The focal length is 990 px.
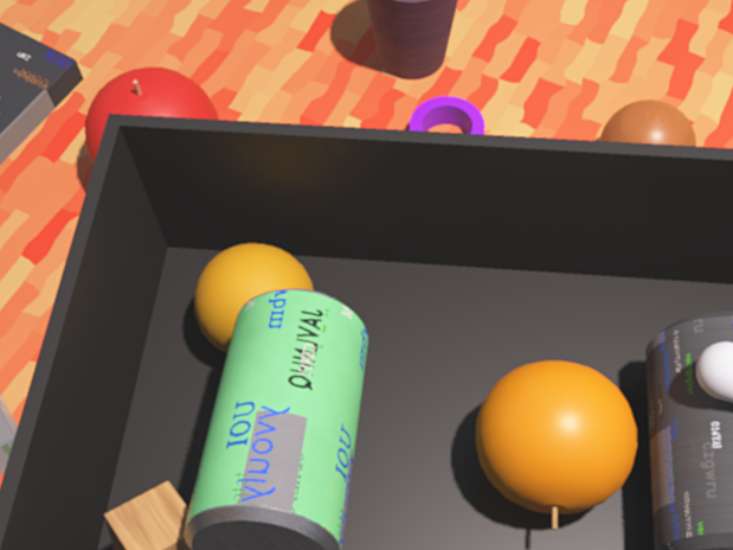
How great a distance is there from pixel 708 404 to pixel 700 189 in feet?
0.363

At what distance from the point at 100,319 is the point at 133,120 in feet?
0.334

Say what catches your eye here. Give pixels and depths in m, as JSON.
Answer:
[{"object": "can", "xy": [282, 433], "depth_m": 0.411}]

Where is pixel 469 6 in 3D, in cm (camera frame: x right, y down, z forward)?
(7.3, -18.9, 69.6)

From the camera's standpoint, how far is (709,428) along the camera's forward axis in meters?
0.454

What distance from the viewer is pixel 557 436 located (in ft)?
1.481

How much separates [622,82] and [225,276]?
310mm

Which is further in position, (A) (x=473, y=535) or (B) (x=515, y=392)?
(A) (x=473, y=535)

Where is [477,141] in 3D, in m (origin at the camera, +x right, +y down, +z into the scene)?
(0.055, -0.066, 0.486)

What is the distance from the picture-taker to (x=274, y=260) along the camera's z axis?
52.1 cm

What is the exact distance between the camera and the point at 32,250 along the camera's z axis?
0.606m

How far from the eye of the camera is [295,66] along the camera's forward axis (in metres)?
0.673

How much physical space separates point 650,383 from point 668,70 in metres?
0.257

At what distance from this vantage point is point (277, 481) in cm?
39.6

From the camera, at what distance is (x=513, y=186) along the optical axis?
0.511 m

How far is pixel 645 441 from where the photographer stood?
528 millimetres
